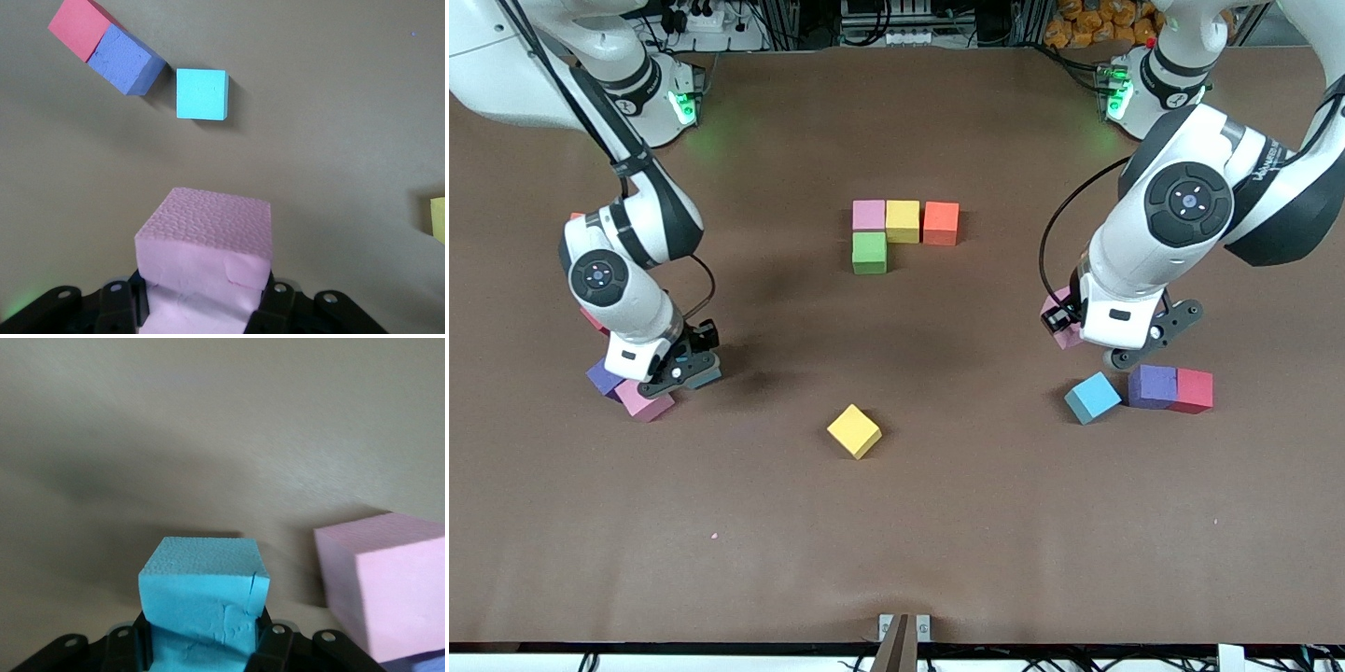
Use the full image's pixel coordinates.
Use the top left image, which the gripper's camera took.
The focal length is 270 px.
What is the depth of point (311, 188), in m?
0.410
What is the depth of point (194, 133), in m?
0.403
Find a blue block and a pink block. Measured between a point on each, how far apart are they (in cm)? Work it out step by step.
Blue block: pixel (201, 94), depth ≈ 32.9 cm
Pink block: pixel (205, 237), depth ≈ 11.5 cm
Difference across the image ≈ 12.3 cm
Depth difference = 32.9 - 11.5 = 21.4 cm
Distance = √(difference across the image² + depth difference²) = √(12.3² + 21.4²) = 24.7 cm
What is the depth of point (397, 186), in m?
0.399
